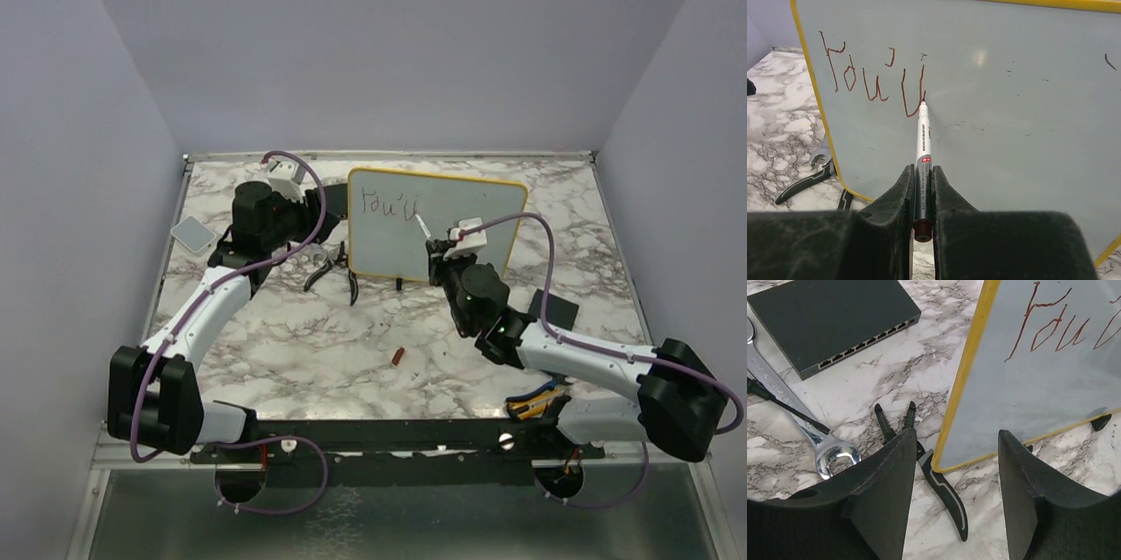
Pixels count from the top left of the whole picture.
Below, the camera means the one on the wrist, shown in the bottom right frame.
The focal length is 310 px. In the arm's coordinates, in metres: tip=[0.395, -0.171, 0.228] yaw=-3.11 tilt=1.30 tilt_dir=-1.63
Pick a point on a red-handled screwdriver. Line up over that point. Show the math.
Red-handled screwdriver: at (748, 382)
Where the gripper would land: (900, 489)
Gap right in the picture ≈ -0.158 m
Gap up in the picture ≈ 0.090 m
Picture right, in the arm's axes = (cos(yaw), sin(yaw)) = (cos(-3.11), sin(-3.11)) = (-1.000, -0.032)
Picture up, in the arm's axes = (-sin(yaw), cos(yaw)) = (0.032, -1.000)
Move = gap right * picture right + gap up * picture up = -0.158 * (-1.000, -0.032) + 0.090 * (0.032, -1.000) = (0.161, -0.085) m
New position = tip + move = (0.395, -0.171) + (0.161, -0.085) = (0.556, -0.256) m
Length of the move = sqrt(0.161^2 + (-0.085)^2) = 0.182 m
Already lined up (within 0.02 m)? 0.182 >= 0.02, so no
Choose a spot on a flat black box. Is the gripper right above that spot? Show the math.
Flat black box: at (834, 311)
Where the gripper would land: (900, 489)
Gap right in the picture ≈ -0.094 m
Gap up in the picture ≈ 0.185 m
Picture right, in the arm's axes = (cos(yaw), sin(yaw)) = (cos(-3.11), sin(-3.11)) = (-1.000, -0.032)
Picture up, in the arm's axes = (-sin(yaw), cos(yaw)) = (0.032, -1.000)
Move = gap right * picture right + gap up * picture up = -0.094 * (-1.000, -0.032) + 0.185 * (0.032, -1.000) = (0.100, -0.182) m
New position = tip + move = (0.395, -0.171) + (0.100, -0.182) = (0.495, -0.353) m
Length of the move = sqrt(0.100^2 + (-0.182)^2) = 0.208 m
Lined up (within 0.02 m)? 0.208 >= 0.02, so no
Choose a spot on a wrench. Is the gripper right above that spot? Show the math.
Wrench: at (787, 402)
Where the gripper would land: (900, 489)
Gap right in the picture ≈ -0.123 m
Gap up in the picture ≈ 0.079 m
Picture right, in the arm's axes = (cos(yaw), sin(yaw)) = (cos(-3.11), sin(-3.11)) = (-1.000, -0.032)
Picture up, in the arm's axes = (-sin(yaw), cos(yaw)) = (0.032, -1.000)
Move = gap right * picture right + gap up * picture up = -0.123 * (-1.000, -0.032) + 0.079 * (0.032, -1.000) = (0.126, -0.075) m
New position = tip + move = (0.395, -0.171) + (0.126, -0.075) = (0.521, -0.246) m
Length of the move = sqrt(0.126^2 + (-0.075)^2) = 0.147 m
Lined up (within 0.02 m)? 0.147 >= 0.02, so no
